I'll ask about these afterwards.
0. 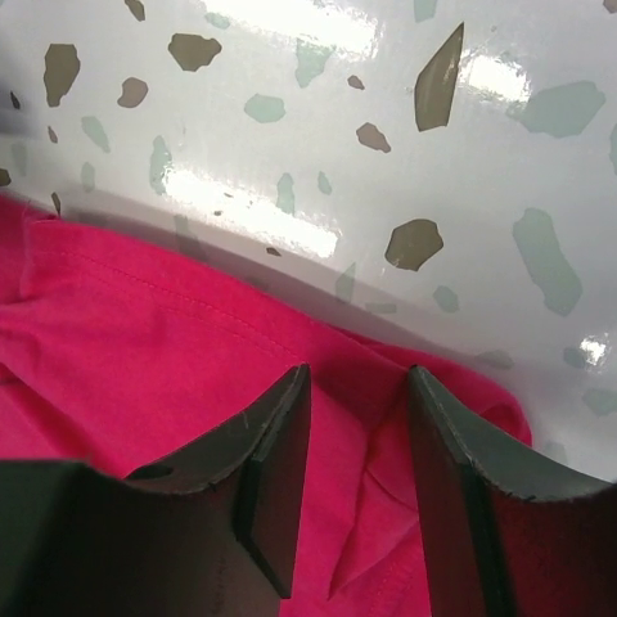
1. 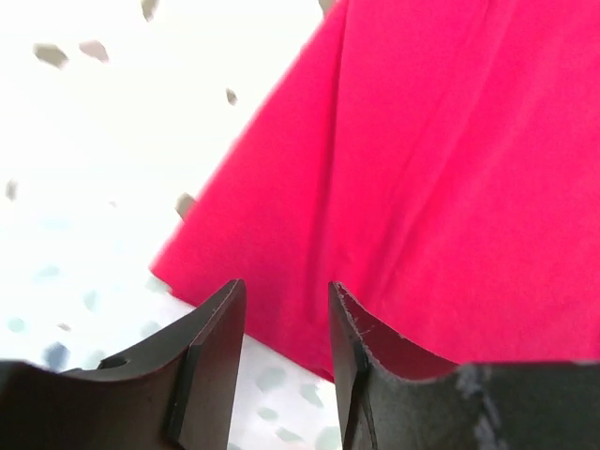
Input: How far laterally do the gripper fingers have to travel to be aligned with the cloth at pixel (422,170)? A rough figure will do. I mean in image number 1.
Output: That's 7 centimetres right.
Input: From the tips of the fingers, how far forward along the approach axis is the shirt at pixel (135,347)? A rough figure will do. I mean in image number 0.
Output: 3 centimetres or so.
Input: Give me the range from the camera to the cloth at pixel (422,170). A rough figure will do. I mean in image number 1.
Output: 21 centimetres.
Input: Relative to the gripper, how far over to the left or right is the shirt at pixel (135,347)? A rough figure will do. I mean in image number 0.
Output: 9 centimetres left, more or less.
